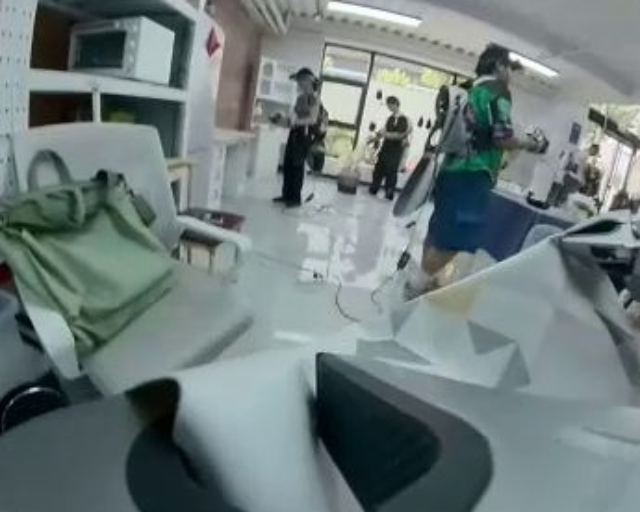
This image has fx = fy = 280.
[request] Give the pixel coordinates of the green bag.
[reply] x=89, y=255
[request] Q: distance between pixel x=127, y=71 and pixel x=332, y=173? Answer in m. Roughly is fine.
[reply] 4.6 m
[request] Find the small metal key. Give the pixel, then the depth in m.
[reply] The camera can't see the small metal key from here.
